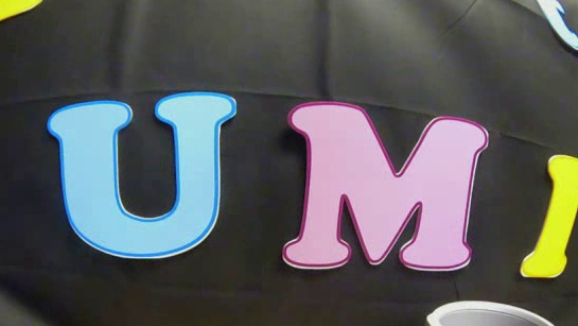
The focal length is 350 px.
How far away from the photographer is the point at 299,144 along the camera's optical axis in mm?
500

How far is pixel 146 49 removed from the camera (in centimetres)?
47.6

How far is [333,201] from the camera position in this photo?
19.83 inches

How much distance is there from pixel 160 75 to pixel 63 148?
0.20 m

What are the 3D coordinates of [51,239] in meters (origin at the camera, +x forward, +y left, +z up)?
(0.467, 0.407, -0.129)

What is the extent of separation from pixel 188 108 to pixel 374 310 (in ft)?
1.58

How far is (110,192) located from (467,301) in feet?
2.15

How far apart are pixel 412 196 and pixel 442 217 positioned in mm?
70

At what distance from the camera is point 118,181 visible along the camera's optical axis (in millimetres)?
477

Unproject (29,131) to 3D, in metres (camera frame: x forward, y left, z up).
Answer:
(0.456, 0.427, 0.093)

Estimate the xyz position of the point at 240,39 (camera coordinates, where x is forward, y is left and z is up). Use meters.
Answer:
(0.488, 0.064, 0.217)

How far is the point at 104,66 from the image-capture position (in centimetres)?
47.0

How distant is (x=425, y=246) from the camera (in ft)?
1.70

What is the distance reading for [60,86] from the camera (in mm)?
462

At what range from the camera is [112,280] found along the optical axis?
0.49 meters

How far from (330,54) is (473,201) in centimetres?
34.6

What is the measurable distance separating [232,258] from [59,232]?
0.30m

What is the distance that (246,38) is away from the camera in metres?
0.49
